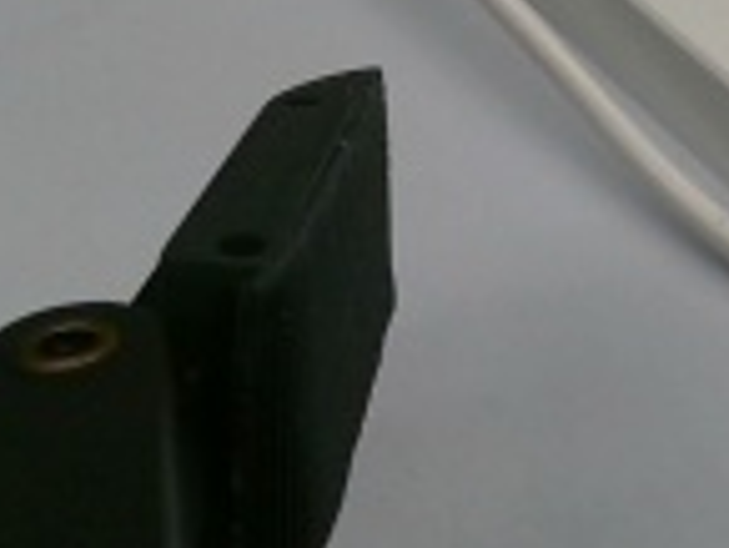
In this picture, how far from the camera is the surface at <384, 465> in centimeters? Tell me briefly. Its depth is about 19.4 cm.
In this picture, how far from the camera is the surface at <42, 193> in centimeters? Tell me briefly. Its depth is about 22.3 cm.
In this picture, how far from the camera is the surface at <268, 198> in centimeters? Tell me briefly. Its depth is about 8.8 cm.
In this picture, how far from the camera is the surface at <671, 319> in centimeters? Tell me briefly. Its depth is about 20.7 cm.
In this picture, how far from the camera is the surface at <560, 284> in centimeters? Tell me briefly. Its depth is about 21.2 cm.
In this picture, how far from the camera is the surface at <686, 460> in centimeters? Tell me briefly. Its depth is about 19.3 cm.
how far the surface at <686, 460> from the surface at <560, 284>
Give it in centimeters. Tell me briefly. Around 4.1 cm.
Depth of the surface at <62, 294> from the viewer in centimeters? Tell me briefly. Depth: 21.2 cm.
